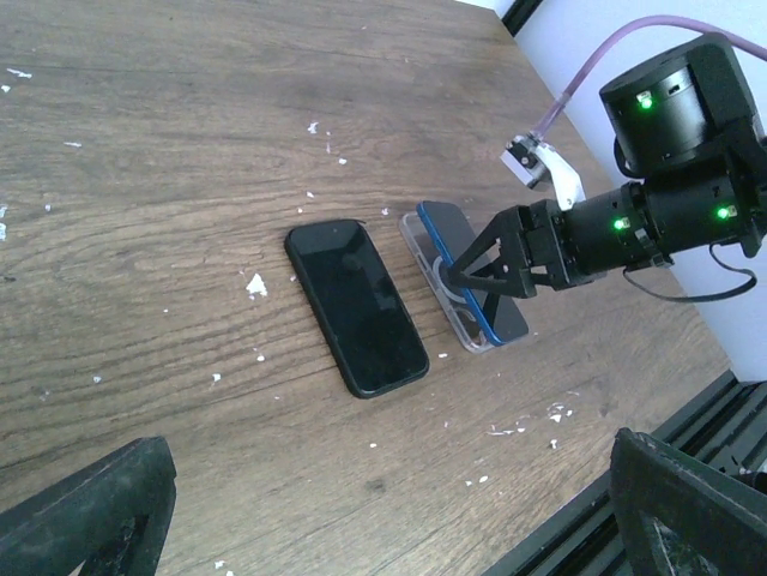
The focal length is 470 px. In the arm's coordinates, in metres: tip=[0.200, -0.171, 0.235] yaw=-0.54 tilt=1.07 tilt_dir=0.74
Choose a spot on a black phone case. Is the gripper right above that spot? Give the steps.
Black phone case: at (294, 257)
Spot straight below the gripper: (208, 545)
Error right in the image ≈ 0.026 m
Error up in the image ≈ 0.206 m
Image right, in the arm's axes = (cos(yaw), sin(yaw)) = (cos(-0.54), sin(-0.54)) = (0.858, -0.514)
Image up, in the arm's axes = (-sin(yaw), cos(yaw)) = (0.514, 0.858)
Move = error right · image right + error up · image up = 0.026 · (0.858, -0.514) + 0.206 · (0.514, 0.858) = (0.128, 0.163) m
Goal = tip + move = (0.200, -0.171) + (0.128, 0.163) = (0.328, -0.008) m
Distance to move = √(0.128² + 0.163²) = 0.207 m
Lined up (within 0.02 m)? 0.207 ≥ 0.02, so no
